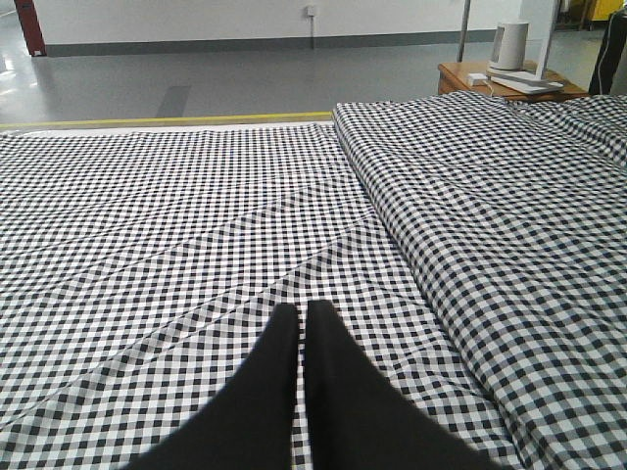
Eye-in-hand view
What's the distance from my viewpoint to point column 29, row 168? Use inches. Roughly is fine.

49 in

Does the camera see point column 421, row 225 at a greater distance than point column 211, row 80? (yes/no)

no

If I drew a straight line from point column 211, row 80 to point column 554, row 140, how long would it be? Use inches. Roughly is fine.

123 in

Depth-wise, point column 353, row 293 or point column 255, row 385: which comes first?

point column 255, row 385

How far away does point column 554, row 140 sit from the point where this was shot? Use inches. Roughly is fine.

43 in

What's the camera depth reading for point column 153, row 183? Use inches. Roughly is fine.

46 in

